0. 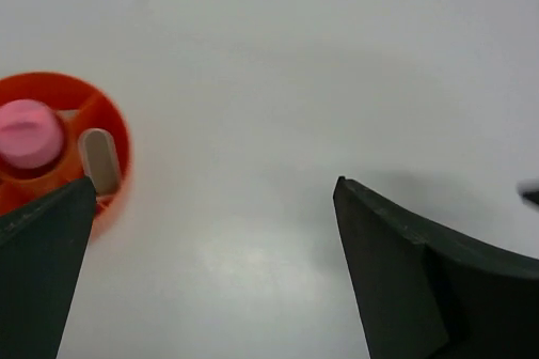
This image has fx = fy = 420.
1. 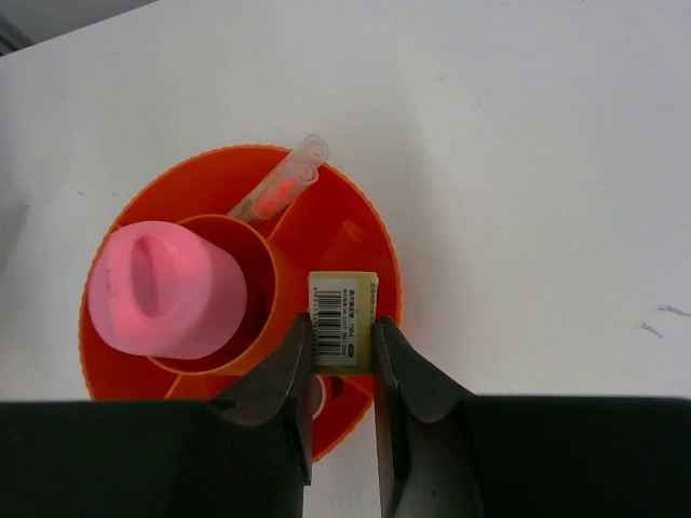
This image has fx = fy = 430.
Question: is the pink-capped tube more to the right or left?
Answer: left

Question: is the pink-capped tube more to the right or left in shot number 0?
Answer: left

